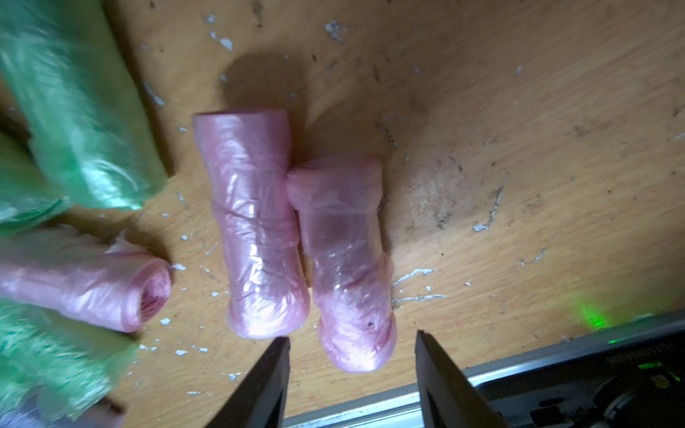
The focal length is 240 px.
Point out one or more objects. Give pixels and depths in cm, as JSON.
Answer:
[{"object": "metal rail", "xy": [370, 411], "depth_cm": 18.9}]

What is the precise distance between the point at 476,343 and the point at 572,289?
62 mm

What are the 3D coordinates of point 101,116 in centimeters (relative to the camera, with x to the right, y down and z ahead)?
(-9.6, -3.5, 9.3)

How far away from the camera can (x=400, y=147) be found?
0.114 m

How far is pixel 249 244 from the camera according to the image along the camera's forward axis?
10.1 cm

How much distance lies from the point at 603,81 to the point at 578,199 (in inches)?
1.93

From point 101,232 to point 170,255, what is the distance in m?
0.042

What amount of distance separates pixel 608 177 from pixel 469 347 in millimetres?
117

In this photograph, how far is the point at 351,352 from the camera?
11.7 cm

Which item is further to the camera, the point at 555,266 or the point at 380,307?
the point at 555,266

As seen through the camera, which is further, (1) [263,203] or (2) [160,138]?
(2) [160,138]

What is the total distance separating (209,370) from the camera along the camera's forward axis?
0.187 meters

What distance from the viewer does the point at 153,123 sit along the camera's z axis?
118 millimetres

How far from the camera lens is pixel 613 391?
0.457 feet

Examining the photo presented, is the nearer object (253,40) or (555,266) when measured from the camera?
(253,40)

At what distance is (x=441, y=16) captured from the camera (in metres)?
0.094

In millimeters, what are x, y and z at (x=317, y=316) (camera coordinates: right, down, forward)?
(-19, 64, 157)

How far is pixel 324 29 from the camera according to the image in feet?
0.324
